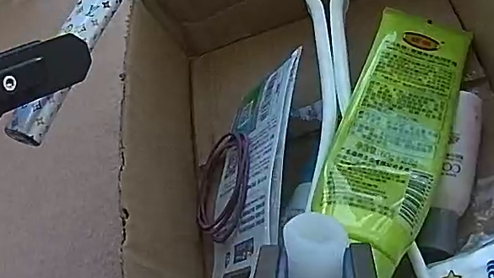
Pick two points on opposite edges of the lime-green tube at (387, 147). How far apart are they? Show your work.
Actual size ≈ 4.3 cm
Edge pixels: (337, 127), (443, 169)
Apparent size = sqrt((443 - 337)^2 + (169 - 127)^2) = 114 px
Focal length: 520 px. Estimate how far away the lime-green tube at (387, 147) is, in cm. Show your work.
Distance from the camera = focal length * actual size / apparent size = 520 * 4.3 / 114 = 19.6 cm
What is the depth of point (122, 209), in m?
0.195
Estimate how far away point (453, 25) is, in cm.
26.3
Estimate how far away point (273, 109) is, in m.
0.226
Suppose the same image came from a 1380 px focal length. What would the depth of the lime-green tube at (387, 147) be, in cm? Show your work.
Distance from the camera = focal length * actual size / apparent size = 1380 * 4.3 / 114 = 52.1 cm
